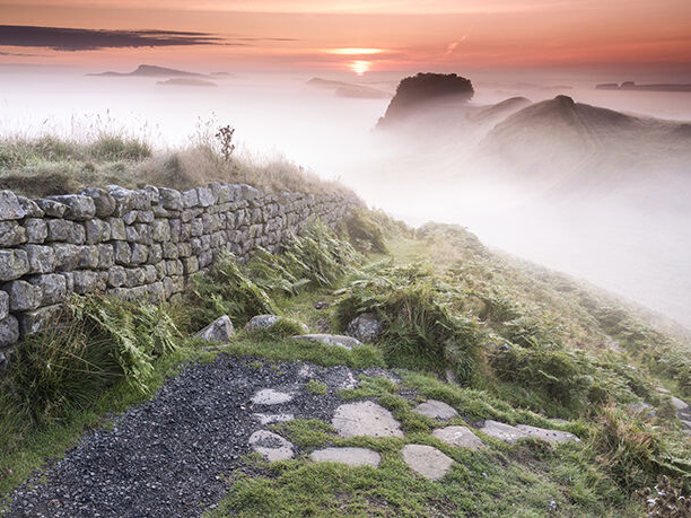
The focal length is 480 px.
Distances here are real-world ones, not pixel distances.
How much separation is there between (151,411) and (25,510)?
158cm

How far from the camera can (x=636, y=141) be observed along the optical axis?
70997mm

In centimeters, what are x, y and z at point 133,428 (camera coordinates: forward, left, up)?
(501, 217, -174)

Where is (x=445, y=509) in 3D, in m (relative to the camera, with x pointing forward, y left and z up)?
(4.26, -0.89, -2.23)

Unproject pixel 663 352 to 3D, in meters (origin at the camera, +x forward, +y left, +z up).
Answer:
(13.92, -9.37, -2.76)

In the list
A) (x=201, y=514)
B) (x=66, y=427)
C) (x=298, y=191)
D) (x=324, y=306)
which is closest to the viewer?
(x=201, y=514)

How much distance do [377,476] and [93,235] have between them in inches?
189

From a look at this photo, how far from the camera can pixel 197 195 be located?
9011mm

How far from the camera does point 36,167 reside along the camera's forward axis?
6.86 meters

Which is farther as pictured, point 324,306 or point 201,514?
point 324,306

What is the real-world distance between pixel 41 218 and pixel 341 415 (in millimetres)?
4241

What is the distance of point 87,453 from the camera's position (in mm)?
4561

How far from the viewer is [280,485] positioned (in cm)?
425

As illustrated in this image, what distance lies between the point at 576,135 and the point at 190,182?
8038 cm

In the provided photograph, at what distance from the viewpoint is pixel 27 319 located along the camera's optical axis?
17.8 ft

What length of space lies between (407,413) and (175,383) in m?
2.86

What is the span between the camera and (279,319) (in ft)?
25.5

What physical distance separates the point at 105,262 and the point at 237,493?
402 cm

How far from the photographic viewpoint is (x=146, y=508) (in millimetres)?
4015

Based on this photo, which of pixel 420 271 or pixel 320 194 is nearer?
pixel 420 271

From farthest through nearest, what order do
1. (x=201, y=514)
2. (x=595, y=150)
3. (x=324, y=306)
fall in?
(x=595, y=150) → (x=324, y=306) → (x=201, y=514)

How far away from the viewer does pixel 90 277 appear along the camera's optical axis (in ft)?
21.1
